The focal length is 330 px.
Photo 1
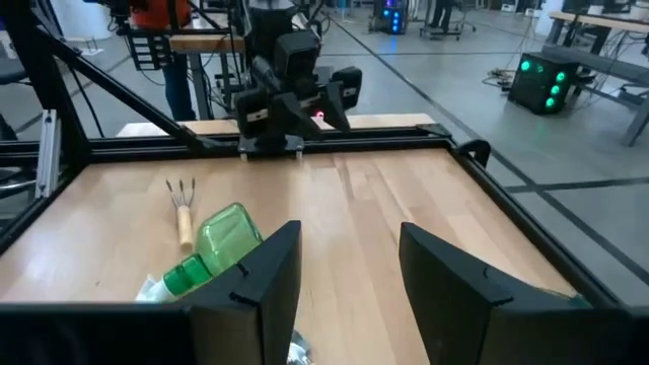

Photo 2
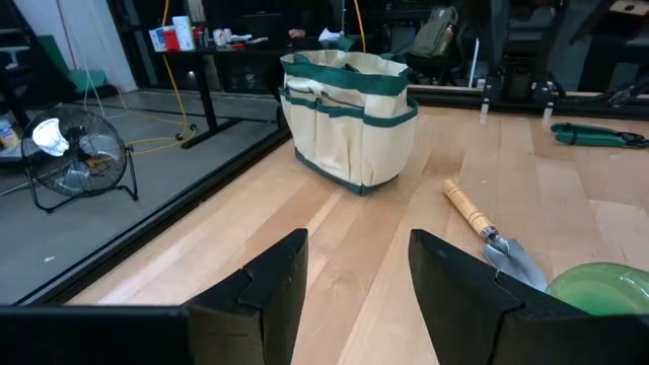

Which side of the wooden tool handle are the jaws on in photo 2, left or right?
left
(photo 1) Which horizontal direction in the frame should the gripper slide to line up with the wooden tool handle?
left
